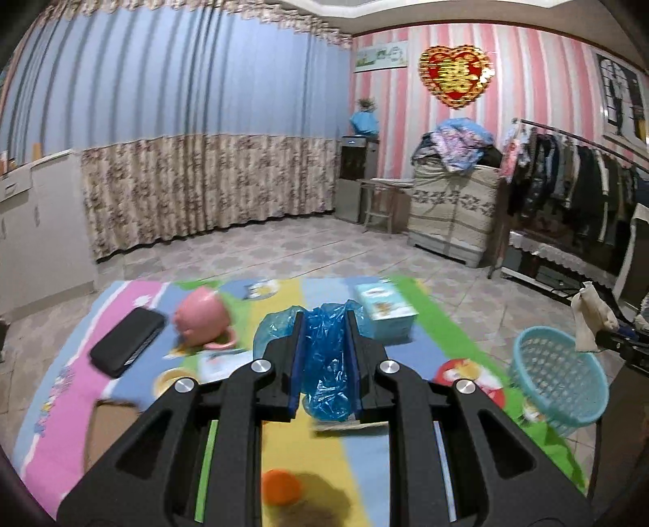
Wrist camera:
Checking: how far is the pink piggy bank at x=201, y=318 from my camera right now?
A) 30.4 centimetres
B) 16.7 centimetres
A) 30.4 centimetres
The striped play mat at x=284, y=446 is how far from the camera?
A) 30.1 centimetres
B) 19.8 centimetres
B) 19.8 centimetres
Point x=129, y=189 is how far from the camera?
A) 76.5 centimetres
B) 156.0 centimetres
B) 156.0 centimetres
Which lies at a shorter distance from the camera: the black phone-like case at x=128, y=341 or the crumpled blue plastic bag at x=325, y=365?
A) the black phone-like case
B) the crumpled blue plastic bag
B) the crumpled blue plastic bag
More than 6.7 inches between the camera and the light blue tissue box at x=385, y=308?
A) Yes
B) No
A) Yes
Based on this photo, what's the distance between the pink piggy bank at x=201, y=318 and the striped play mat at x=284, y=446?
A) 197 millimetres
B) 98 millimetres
A) 197 millimetres
